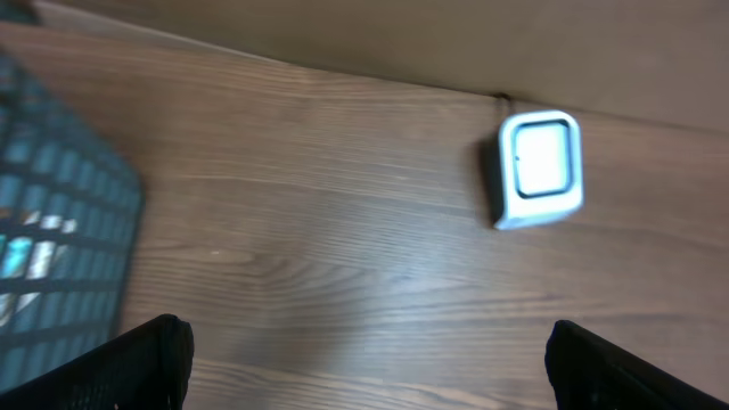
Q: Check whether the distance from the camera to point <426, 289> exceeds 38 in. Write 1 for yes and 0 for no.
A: 0
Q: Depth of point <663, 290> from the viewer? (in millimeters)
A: 462 mm.
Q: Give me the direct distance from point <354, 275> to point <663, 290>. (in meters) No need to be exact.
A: 0.39 m.
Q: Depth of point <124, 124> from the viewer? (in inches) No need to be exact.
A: 18 in.
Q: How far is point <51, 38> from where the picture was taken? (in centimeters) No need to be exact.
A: 48 cm.
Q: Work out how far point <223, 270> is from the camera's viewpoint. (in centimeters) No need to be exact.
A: 43 cm.
